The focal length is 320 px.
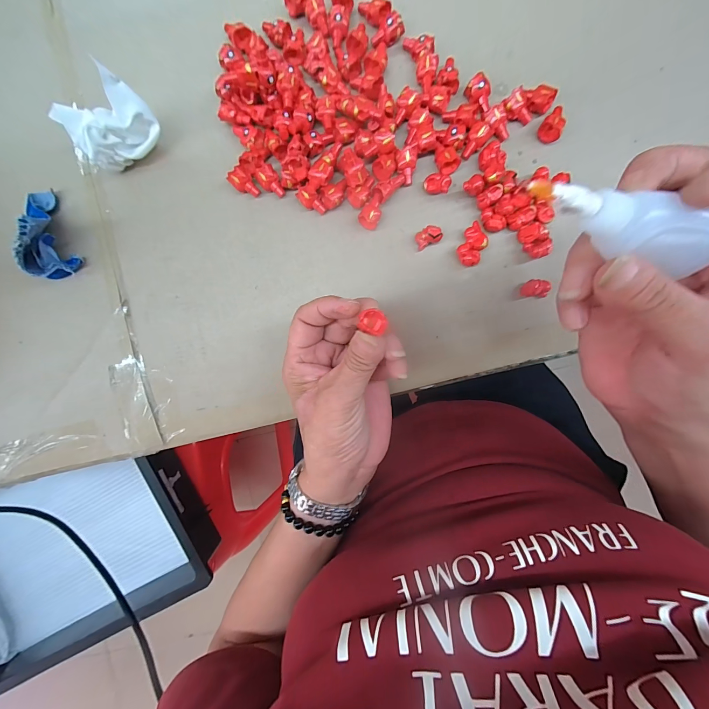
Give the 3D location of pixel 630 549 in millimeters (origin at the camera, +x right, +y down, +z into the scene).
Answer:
(148, 104, 170)

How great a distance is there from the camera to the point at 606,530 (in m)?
0.18

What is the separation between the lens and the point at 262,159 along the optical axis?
25.2cm

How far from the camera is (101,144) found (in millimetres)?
236

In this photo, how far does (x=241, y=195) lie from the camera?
10.28 inches

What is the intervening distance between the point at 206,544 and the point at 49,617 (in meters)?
0.35

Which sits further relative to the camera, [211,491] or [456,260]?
[211,491]

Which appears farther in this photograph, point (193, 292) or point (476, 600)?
point (193, 292)

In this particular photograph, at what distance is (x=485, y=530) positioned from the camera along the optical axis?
0.20m

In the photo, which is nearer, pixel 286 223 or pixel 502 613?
pixel 502 613

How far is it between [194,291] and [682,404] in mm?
319

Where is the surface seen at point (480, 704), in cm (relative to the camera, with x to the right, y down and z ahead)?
(5.7, 15.7, 14.3)

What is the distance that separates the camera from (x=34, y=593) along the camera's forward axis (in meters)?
0.56

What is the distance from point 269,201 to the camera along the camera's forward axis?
0.858 feet

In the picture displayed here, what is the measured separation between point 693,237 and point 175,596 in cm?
63.0

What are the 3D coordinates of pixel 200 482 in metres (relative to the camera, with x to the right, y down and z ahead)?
(-0.260, 0.215, 0.535)

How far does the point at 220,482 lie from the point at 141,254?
450 mm

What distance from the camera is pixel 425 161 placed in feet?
0.83

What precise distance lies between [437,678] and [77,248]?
38.7cm

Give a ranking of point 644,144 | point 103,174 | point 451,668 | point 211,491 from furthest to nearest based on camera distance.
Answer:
point 211,491, point 103,174, point 644,144, point 451,668

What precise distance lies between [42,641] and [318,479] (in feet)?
2.32

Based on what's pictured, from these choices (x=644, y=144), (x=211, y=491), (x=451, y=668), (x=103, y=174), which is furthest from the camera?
(x=211, y=491)

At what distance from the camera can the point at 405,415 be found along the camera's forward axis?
32.6 cm
